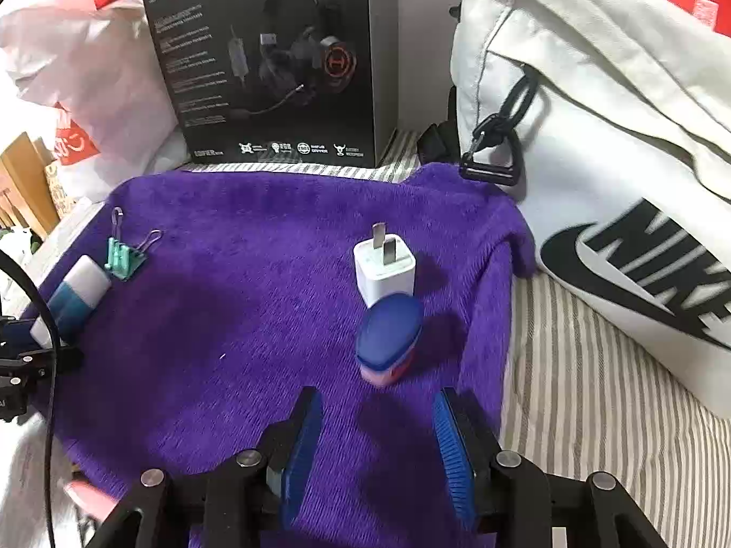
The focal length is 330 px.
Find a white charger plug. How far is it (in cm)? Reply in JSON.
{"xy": [385, 263], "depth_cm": 15.6}
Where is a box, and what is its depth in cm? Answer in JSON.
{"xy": [278, 45], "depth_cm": 17.9}
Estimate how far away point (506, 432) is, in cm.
14.0
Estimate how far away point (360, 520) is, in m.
0.116
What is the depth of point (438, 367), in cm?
15.5
